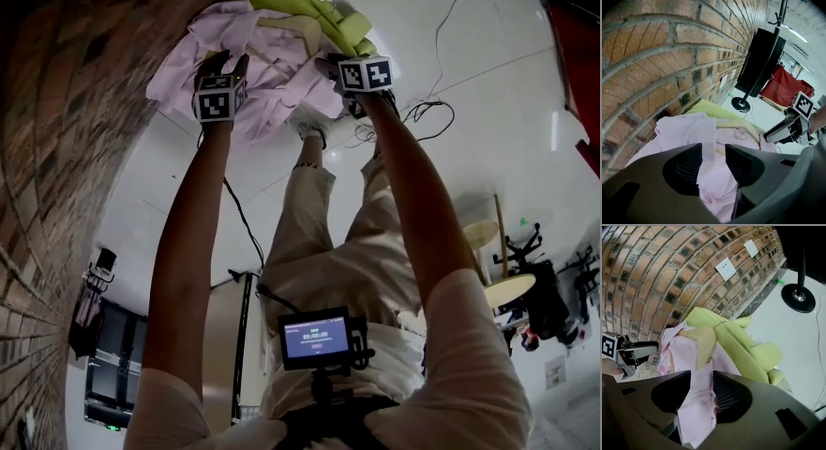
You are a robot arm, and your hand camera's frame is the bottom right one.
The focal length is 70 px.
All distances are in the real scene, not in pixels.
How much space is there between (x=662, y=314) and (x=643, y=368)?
0.694m

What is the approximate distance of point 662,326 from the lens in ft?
1.003

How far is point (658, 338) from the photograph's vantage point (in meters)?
0.343

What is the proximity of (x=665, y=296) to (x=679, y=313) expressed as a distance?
0.115 m

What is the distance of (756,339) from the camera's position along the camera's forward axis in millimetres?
508

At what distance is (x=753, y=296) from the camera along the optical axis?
477mm

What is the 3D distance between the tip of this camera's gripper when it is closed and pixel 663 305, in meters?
0.334

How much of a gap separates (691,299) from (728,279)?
9.73 inches

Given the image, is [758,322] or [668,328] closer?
[668,328]

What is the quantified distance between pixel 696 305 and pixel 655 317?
0.767ft

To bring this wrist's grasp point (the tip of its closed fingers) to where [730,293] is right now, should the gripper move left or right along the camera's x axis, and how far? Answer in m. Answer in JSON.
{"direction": "right", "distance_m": 0.140}

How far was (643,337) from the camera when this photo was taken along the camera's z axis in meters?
0.271

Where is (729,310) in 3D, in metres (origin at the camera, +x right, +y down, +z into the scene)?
(0.119, -0.199, 0.470)

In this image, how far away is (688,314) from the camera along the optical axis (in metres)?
0.347

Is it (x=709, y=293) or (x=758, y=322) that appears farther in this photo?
(x=758, y=322)

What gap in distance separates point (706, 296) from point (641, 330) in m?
0.439

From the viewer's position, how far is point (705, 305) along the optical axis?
0.359m

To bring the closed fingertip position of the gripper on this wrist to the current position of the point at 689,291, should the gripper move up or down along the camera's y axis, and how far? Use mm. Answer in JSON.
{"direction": "up", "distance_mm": 284}

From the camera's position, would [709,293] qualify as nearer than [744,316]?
Yes

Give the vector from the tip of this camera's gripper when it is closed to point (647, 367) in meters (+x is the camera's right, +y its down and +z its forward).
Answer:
(-0.669, 0.281, 0.350)

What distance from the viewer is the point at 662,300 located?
228mm

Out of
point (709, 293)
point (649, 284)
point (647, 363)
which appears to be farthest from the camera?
point (647, 363)

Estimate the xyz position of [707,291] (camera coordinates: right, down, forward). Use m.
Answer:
(-0.024, -0.251, 0.308)

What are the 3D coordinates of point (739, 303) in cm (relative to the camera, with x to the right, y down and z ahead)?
(20.1, -25.6, 46.7)

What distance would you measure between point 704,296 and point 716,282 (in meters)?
0.101

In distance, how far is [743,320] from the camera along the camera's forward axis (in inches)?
21.18

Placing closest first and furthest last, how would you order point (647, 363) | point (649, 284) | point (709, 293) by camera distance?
1. point (649, 284)
2. point (709, 293)
3. point (647, 363)
